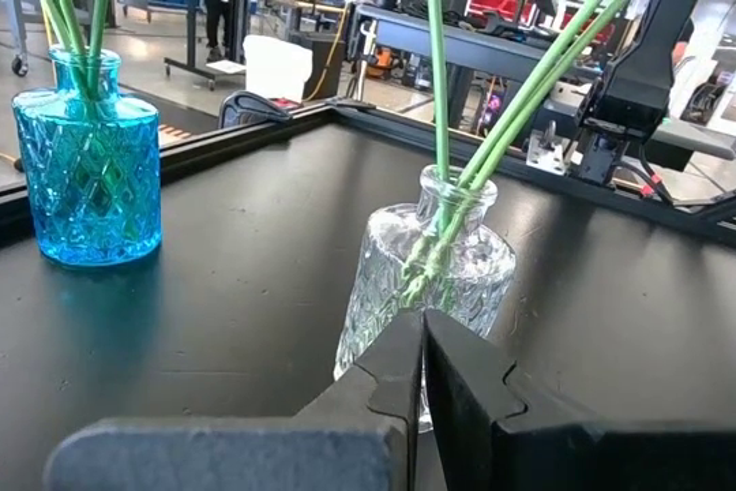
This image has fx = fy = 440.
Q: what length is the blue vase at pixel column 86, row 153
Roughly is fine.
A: around 10 cm
